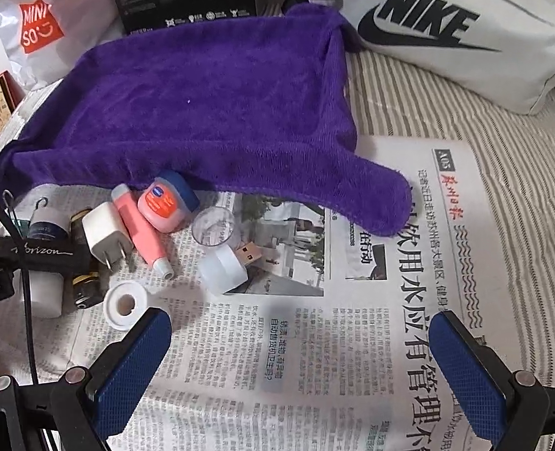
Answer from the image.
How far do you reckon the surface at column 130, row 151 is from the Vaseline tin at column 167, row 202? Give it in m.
0.047
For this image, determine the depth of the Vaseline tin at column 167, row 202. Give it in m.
0.182
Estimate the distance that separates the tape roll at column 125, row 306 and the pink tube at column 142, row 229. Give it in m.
0.056
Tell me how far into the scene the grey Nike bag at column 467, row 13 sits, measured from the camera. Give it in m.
0.176
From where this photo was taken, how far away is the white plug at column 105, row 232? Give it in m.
0.170
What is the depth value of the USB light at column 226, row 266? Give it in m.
0.154
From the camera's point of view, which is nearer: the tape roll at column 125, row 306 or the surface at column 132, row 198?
tape roll at column 125, row 306
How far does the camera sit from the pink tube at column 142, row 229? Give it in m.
0.182
